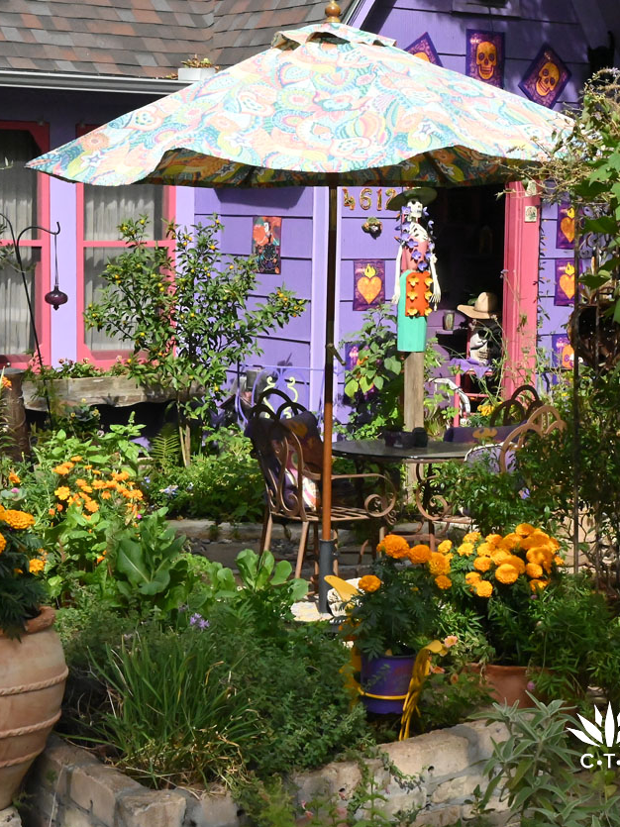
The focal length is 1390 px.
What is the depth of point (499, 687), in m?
5.016
